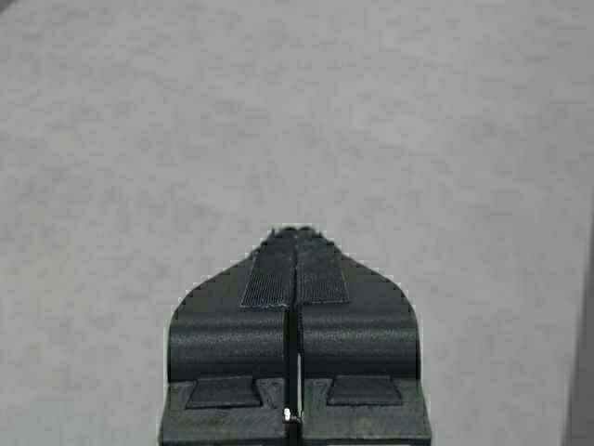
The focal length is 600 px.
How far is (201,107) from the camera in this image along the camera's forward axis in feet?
1.954
